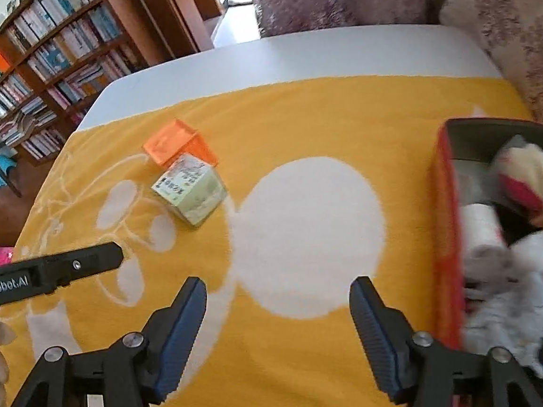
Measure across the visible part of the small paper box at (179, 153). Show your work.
Actual size ~ 5.0 cm
Edge pixels: (163, 168), (201, 136)
Size in the image = sqrt((201 - 163)**2 + (168 - 136)**2) = 50 px
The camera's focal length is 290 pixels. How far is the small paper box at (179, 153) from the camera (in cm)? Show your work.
Distance from the camera = focal length * actual size / size in the image = 290 * 5.0 / 50 = 29.0 cm
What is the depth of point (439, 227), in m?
0.20
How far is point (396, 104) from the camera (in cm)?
30.0
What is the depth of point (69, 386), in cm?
5.3
